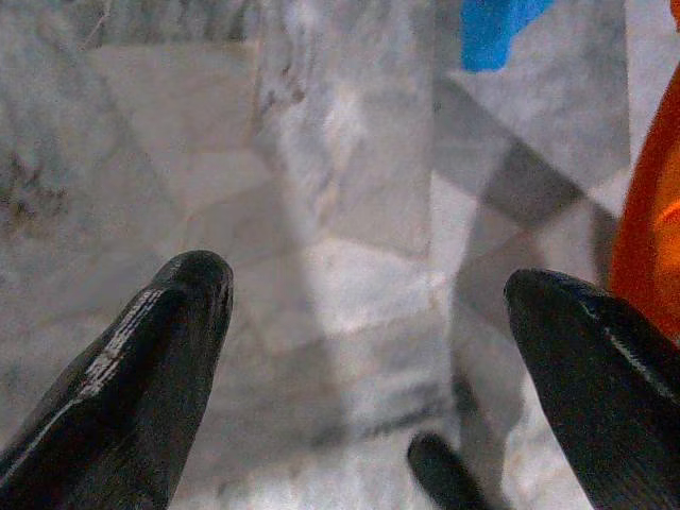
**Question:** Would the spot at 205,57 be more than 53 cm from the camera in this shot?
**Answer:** yes

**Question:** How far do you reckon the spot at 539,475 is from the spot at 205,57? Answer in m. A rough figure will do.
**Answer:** about 0.89 m

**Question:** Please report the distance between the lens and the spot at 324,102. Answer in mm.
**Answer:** about 743 mm

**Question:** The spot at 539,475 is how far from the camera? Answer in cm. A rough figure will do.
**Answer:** about 62 cm

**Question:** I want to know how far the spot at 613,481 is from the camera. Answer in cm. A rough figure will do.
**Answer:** about 7 cm

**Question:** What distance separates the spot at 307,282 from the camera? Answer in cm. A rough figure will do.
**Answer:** about 70 cm

